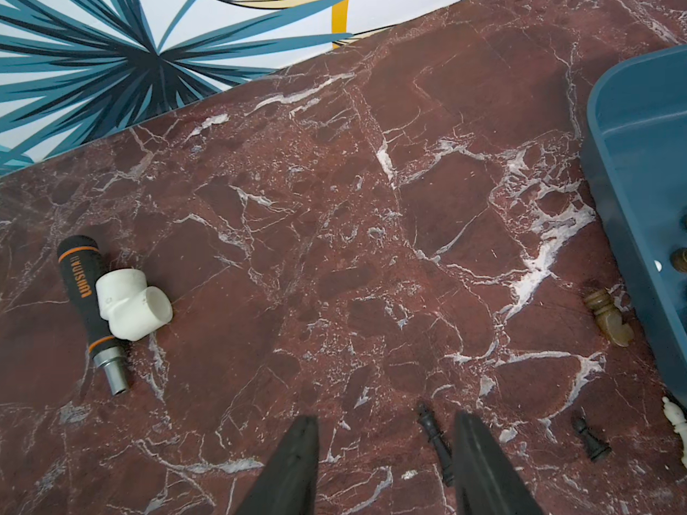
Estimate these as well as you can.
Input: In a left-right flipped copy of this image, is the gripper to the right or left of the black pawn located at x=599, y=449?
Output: right
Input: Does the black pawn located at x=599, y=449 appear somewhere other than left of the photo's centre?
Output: yes
